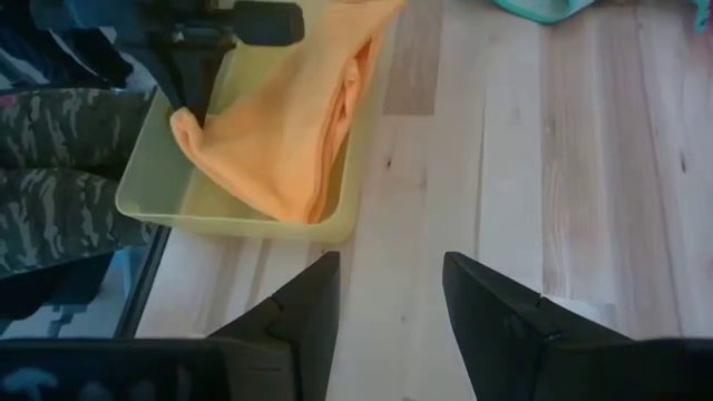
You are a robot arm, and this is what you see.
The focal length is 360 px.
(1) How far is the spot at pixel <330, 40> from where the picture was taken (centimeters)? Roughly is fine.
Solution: 29 cm
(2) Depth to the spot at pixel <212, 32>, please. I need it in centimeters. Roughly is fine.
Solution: 26 cm
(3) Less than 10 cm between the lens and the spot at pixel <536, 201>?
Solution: no
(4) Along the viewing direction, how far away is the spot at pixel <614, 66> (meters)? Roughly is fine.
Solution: 0.30 m
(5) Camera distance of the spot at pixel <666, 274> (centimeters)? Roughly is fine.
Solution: 23 cm
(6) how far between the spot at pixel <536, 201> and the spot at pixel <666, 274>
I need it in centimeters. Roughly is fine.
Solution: 9 cm
